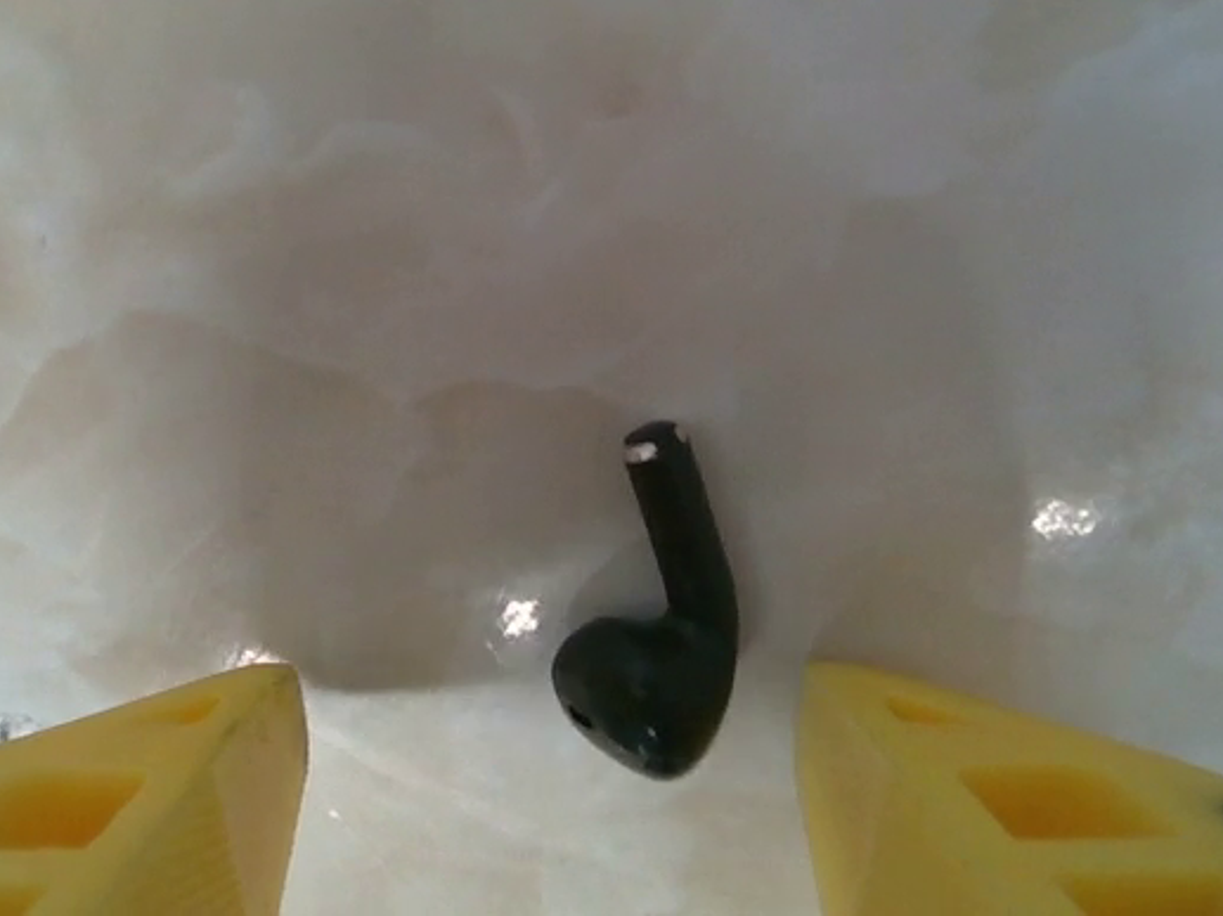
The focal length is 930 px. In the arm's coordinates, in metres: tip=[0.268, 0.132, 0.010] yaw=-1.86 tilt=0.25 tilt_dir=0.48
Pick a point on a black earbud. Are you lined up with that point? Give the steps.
Black earbud: at (658, 656)
Going straight down, the gripper lands at: (553, 700)
Offset right in the picture ≈ 0.011 m
Offset up in the picture ≈ 0.009 m
Picture right, in the arm's axes = (cos(yaw), sin(yaw)) = (cos(-1.86), sin(-1.86)) = (-0.285, -0.958)
Picture up, in the arm's axes = (-sin(yaw), cos(yaw)) = (0.958, -0.285)
Move = offset right × picture right + offset up × picture up = 0.011 × (-0.285, -0.958) + 0.009 × (0.958, -0.285) = (0.005, -0.013) m
Target = tip + move = (0.268, 0.132) + (0.005, -0.013) = (0.273, 0.119) m
Length of the move = √(0.005² + (-0.013)²) = 0.014 m
Lined up (within 0.02 m)? 0.014 < 0.02, so yes
